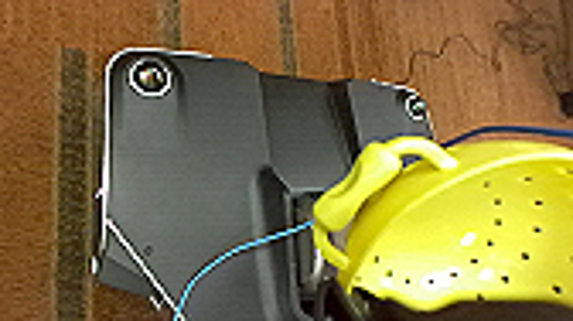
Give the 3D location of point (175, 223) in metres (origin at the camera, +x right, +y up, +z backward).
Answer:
(-0.143, -0.081, -0.401)

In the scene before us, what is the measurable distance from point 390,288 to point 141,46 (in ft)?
2.468

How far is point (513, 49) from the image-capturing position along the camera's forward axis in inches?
59.95

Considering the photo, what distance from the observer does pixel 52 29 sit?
0.636 meters

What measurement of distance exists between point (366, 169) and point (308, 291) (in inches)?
14.16

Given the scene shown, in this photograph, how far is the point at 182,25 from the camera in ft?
2.504

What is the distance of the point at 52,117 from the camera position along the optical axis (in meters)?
0.615

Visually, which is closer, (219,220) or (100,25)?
(219,220)

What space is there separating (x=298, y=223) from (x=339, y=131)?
0.845 feet

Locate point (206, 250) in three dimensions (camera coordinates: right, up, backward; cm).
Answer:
(-10.4, -11.7, -40.3)

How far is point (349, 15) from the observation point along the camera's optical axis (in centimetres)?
103.9

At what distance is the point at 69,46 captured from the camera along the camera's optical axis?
2.114 ft

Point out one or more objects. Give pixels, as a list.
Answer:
- bright yellow-green bowl [458,227]

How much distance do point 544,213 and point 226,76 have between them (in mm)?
446

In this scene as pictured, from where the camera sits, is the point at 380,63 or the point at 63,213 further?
the point at 380,63

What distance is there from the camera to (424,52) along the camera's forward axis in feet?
3.922

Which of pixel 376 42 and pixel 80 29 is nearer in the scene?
pixel 80 29

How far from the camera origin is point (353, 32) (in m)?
1.034
